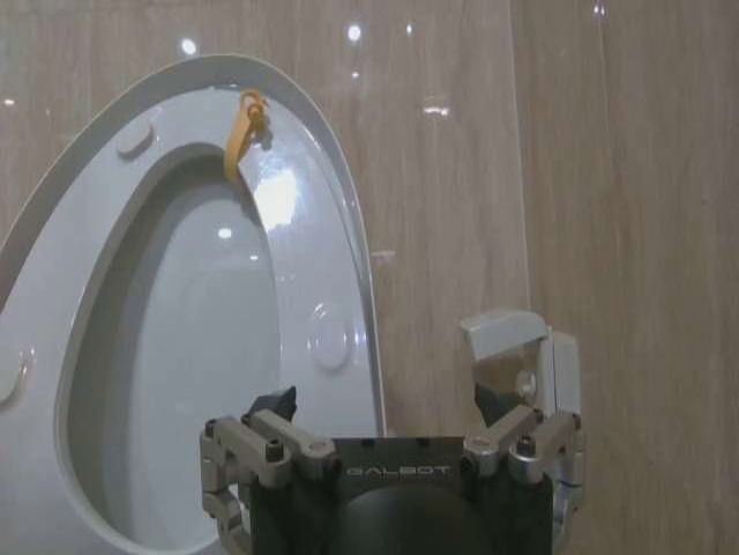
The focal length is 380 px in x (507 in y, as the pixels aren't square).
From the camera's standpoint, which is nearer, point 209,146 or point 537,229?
point 209,146

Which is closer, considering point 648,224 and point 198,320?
point 198,320

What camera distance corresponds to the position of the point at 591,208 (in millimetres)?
570

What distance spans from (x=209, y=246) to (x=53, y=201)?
166mm

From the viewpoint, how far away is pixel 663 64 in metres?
0.42

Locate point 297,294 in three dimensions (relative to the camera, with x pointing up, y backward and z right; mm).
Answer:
(-8, -341, -68)

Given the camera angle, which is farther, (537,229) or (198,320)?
(537,229)

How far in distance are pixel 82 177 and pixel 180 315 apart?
15.7 centimetres

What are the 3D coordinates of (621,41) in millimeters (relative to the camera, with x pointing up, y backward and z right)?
(235, -485, 324)

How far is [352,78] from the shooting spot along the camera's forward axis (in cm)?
67.7

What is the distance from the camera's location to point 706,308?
377 millimetres

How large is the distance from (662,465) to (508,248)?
30.1 cm

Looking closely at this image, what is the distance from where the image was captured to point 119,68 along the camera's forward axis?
693mm

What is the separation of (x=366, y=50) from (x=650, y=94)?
0.44 metres

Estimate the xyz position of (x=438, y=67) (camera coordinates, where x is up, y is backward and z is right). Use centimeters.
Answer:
(28.9, -67.3, 11.7)

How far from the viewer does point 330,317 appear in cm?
33.3

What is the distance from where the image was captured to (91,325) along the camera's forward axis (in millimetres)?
358

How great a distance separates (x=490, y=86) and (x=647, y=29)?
25.5cm

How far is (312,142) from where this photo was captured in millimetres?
395

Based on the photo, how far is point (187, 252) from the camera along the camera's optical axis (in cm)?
39.8

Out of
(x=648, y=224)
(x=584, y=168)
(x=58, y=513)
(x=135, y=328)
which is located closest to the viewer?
(x=58, y=513)

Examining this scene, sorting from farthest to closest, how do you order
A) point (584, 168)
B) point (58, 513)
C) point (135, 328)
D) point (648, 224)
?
point (584, 168), point (648, 224), point (135, 328), point (58, 513)

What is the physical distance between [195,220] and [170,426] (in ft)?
0.53
